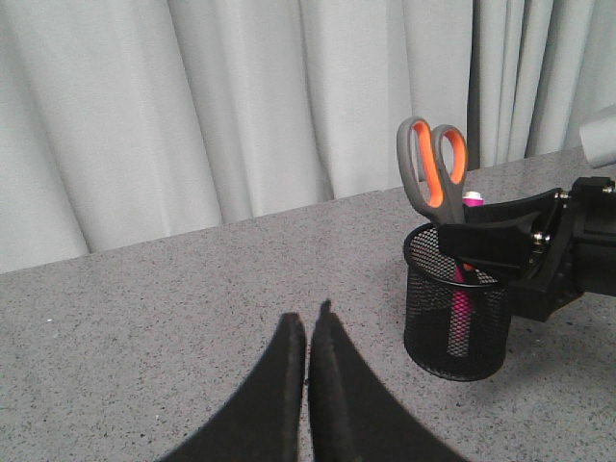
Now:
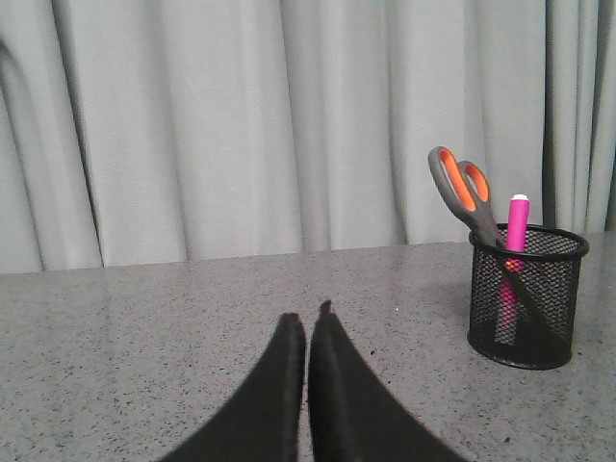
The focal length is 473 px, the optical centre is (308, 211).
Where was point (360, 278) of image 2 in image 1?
[287, 261]
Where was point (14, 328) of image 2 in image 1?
out of view
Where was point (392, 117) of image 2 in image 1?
[307, 61]
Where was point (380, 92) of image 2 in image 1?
[291, 35]
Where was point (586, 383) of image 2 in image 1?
[519, 396]
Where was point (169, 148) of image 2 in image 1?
[36, 129]
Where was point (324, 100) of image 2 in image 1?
[225, 51]
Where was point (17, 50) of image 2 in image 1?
out of view
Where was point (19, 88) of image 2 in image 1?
out of view
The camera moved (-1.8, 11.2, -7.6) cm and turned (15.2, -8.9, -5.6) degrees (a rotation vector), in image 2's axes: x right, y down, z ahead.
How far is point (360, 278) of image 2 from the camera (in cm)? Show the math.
Same point in image 1: (287, 261)
Lens distortion: small
Corrected for the turn = (287, 261) rotated by (-15.2, 8.9, 5.6) degrees = (350, 397)
Disparity in y = 397 - 278 = 119 px
Pixels from centre = 397 - 211 = 186 px
Depth = (focal length * move down - pixels from centre * move ahead) / disparity = (473 * 11.2 - 186 * (-7.6)) / 119 = (5297.6 - (-1413.6)) / 119 = 6711.2 / 119 = 56.4 cm
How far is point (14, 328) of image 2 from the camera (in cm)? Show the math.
Same point in image 1: out of view, so can't triangulate
Estimated depth ~ 46.6 cm
